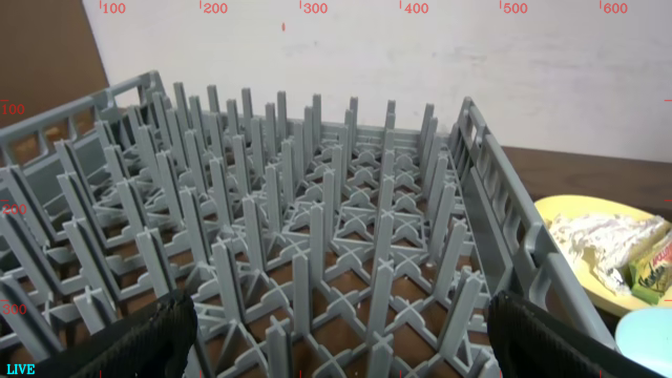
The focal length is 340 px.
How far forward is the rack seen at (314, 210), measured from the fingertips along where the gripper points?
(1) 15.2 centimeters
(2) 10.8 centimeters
1
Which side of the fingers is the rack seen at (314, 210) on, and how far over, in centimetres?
Left 1.7 centimeters.
